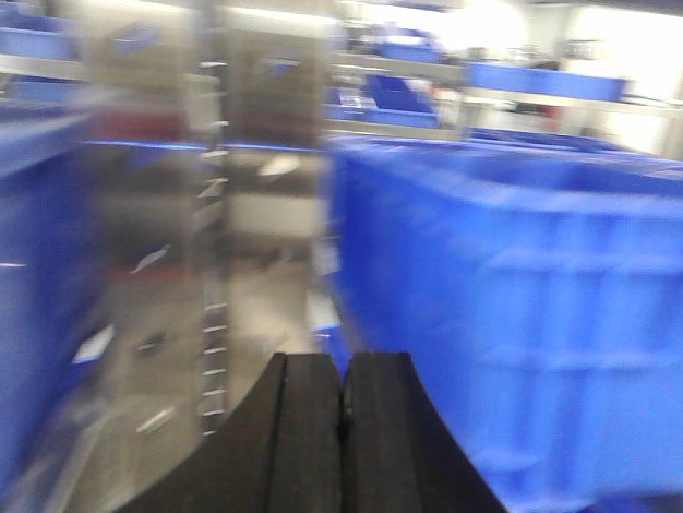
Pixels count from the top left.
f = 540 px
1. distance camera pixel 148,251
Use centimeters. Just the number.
26.8
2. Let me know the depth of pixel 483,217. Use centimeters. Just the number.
24.9
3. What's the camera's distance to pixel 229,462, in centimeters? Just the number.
7.7
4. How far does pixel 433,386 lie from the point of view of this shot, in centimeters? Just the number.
32.0
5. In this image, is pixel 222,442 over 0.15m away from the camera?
No
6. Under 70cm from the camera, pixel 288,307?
Yes
